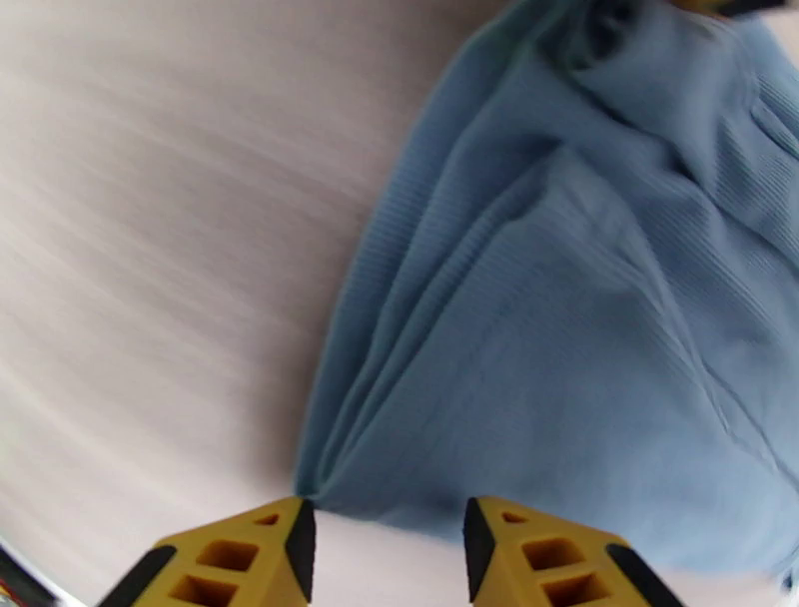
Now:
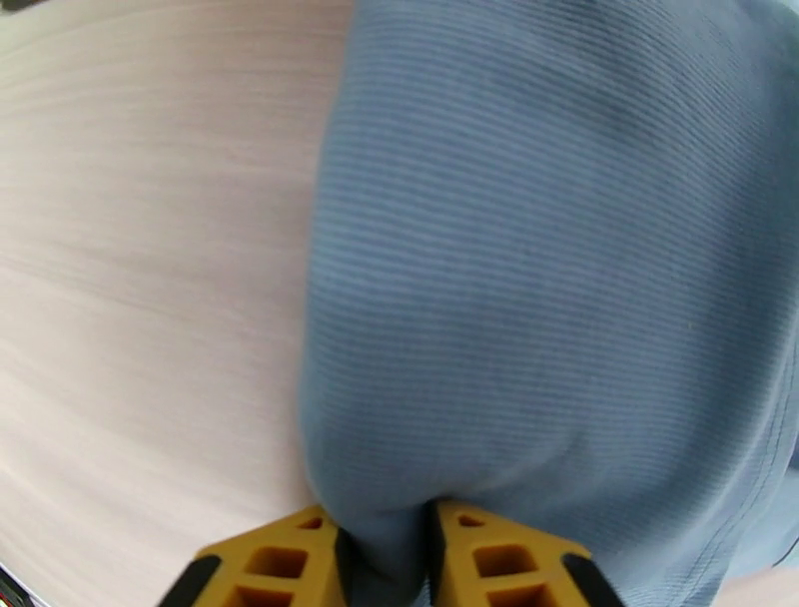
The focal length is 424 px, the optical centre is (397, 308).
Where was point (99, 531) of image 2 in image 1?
[396, 585]
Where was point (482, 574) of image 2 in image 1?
on the gripper
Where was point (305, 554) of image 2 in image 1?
on the gripper
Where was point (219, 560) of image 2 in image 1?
on the gripper
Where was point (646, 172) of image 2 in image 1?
out of view
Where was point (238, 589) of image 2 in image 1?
on the gripper
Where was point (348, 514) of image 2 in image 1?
on the gripper
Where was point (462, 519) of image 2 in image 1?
on the gripper
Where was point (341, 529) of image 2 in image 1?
on the gripper
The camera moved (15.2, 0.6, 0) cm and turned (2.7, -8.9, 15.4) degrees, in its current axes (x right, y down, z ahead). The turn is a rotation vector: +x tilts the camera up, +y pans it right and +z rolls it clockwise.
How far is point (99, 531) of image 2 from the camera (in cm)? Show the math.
Match in image 1: (396, 585)
Lens distortion: too large to triangulate
Depth ≈ 10.6 cm
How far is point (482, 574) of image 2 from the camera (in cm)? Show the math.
Match in image 1: it moves with the camera, so can't triangulate
Depth ≈ 7.0 cm
